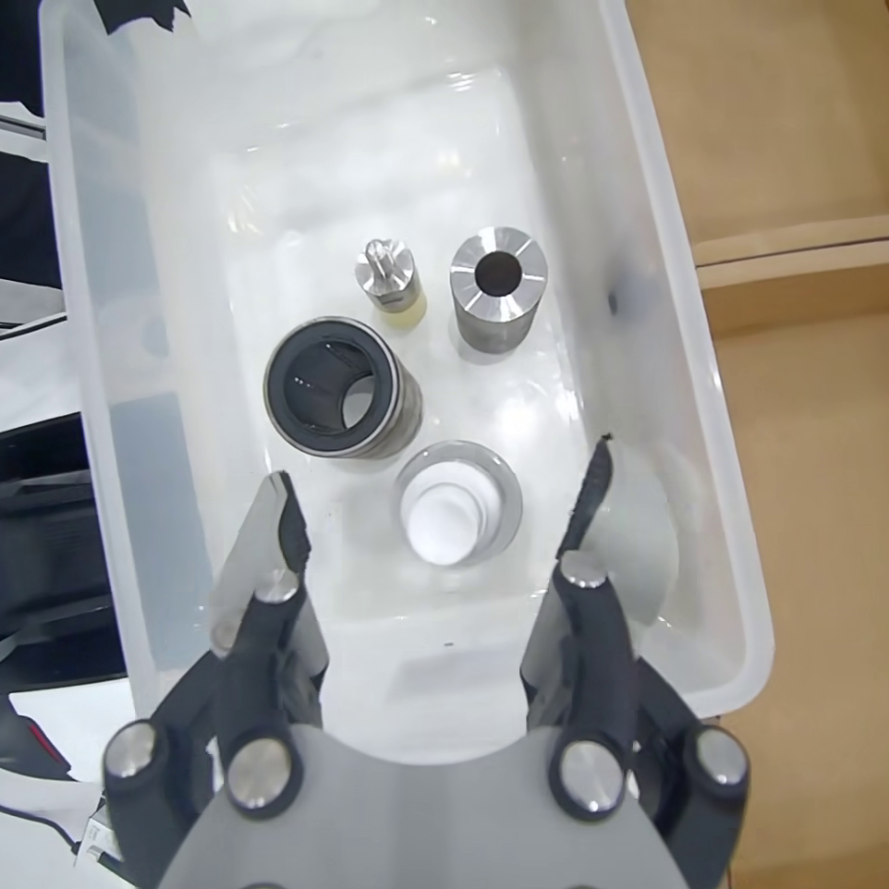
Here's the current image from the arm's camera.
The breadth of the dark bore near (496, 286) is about 1.9 centimetres.
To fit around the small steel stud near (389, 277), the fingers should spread 2.5 centimetres.
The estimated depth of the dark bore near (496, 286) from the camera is 17.3 centimetres.
